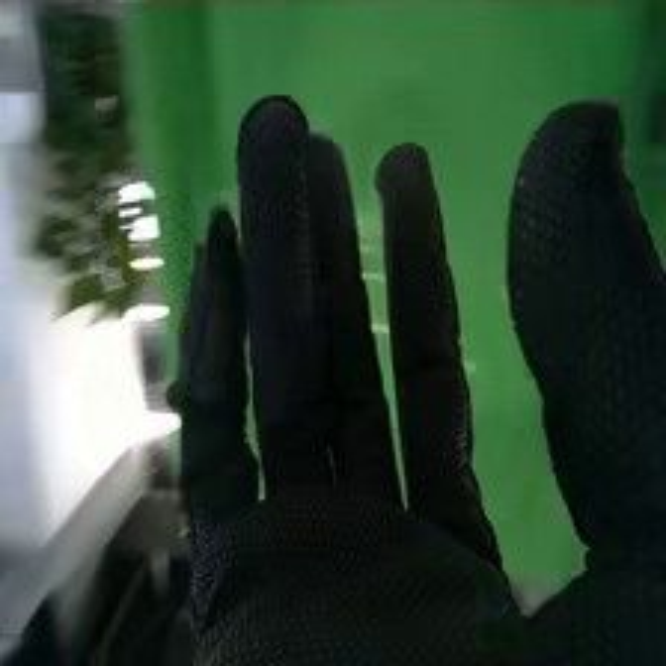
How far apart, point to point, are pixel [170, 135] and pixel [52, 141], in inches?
76.7 inches.
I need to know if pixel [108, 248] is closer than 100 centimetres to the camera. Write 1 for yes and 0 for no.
0
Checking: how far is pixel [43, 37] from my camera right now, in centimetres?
228.3 centimetres.
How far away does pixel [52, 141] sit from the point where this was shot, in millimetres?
2363 millimetres.
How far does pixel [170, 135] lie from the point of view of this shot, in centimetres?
112.9 centimetres.
